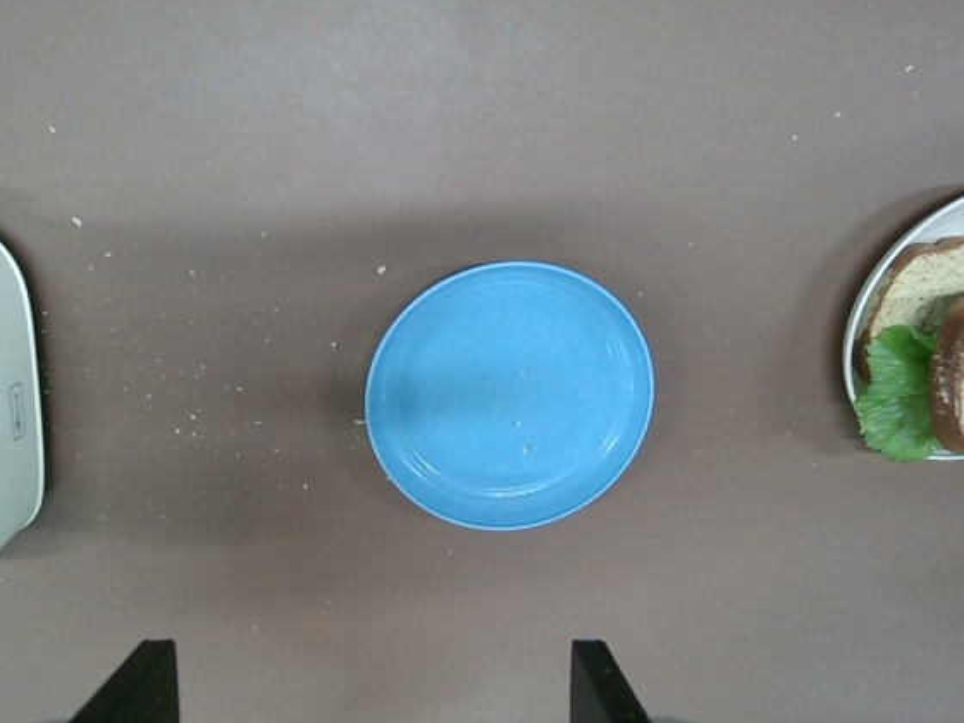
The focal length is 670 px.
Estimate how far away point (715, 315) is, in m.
0.467
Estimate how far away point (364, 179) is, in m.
0.424
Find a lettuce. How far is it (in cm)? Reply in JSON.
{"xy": [892, 407], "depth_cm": 45.7}
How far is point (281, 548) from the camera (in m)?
0.524
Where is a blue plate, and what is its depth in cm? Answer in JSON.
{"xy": [510, 381], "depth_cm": 47.2}
